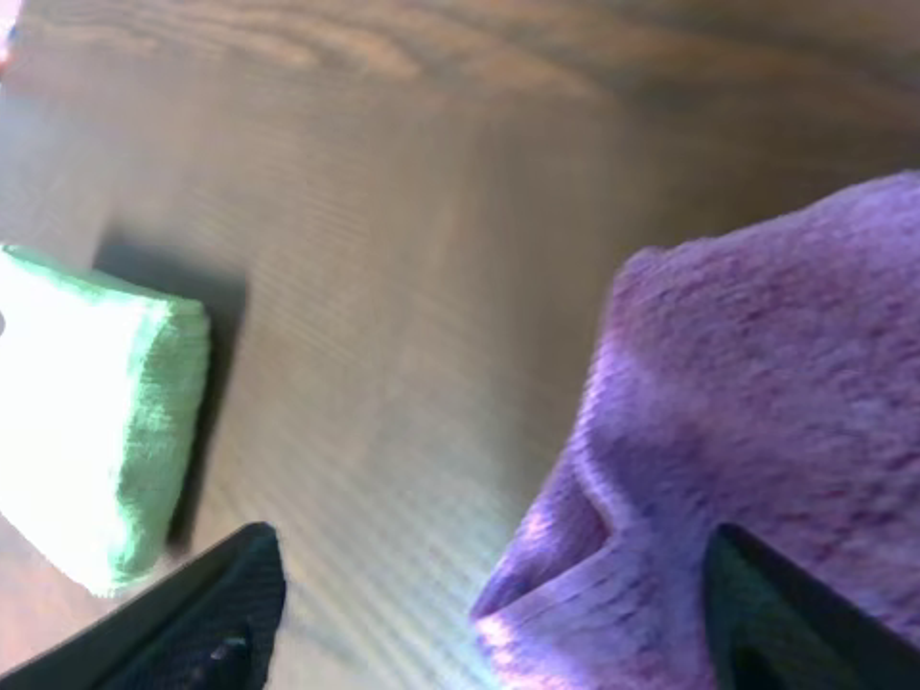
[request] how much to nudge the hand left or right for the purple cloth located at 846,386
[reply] Right by 5.0 cm
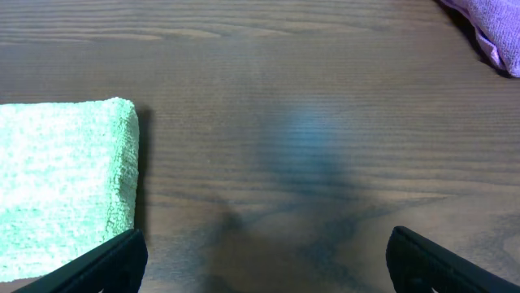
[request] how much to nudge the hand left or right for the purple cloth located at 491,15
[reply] Right by 20.7 cm
